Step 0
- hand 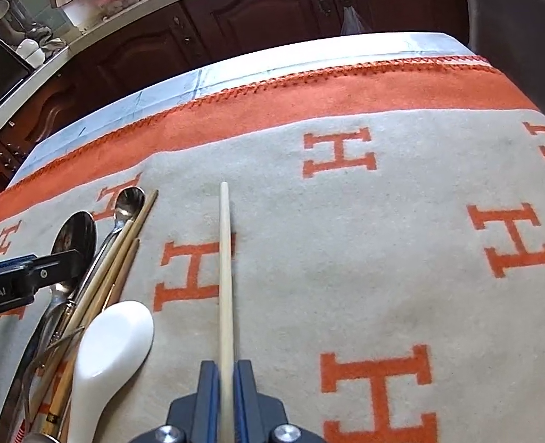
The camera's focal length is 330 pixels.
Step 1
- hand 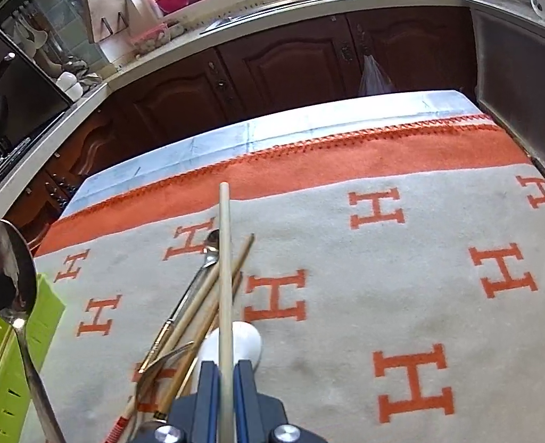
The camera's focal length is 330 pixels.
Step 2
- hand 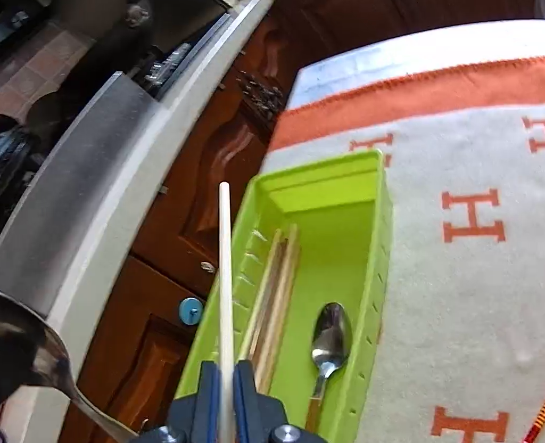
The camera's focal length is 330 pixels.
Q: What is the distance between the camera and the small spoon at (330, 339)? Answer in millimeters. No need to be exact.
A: Approximately 191 mm.
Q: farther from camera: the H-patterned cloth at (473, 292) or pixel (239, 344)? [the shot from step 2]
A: pixel (239, 344)
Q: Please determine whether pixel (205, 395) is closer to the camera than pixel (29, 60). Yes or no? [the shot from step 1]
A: yes
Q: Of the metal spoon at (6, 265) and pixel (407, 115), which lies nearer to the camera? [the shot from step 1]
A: the metal spoon at (6, 265)
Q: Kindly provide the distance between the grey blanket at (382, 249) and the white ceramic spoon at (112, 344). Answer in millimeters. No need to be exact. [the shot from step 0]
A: My estimate is 139 mm.
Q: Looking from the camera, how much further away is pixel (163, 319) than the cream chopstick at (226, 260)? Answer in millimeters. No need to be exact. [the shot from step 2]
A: Just about 215 mm.
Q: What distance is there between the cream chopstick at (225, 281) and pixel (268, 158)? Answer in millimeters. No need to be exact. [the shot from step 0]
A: About 98 mm, straight-line.
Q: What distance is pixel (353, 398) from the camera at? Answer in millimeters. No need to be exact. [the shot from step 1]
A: 162 mm.
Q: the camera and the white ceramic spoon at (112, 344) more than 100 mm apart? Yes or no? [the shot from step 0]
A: yes
